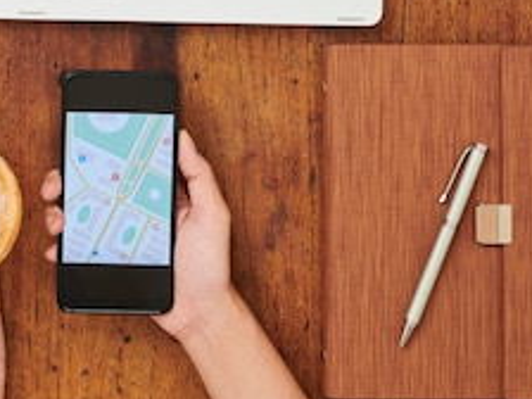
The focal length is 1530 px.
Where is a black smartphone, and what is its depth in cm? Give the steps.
Location: (117, 191)
Edge pixels: (115, 312), (119, 72)
Size in pixels = sqrt((119 - 115)^2 + (312 - 72)^2) = 240 px
Real size: about 15.3 cm
Distance from the camera = focal length * real size / size in pixels = 1530 * 15.3 / 240 = 97.5 cm
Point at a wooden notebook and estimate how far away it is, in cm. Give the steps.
Location: (402, 217)
Edge pixels: (450, 46), (469, 397)
Size in pixels = sqrt((469 - 450)^2 + (397 - 46)^2) = 352 px
Real size: about 22.6 cm
Distance from the camera = focal length * real size / size in pixels = 1530 * 22.6 / 352 = 98.2 cm
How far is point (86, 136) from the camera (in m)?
0.980
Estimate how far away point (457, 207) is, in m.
0.974
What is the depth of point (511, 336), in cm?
97.3
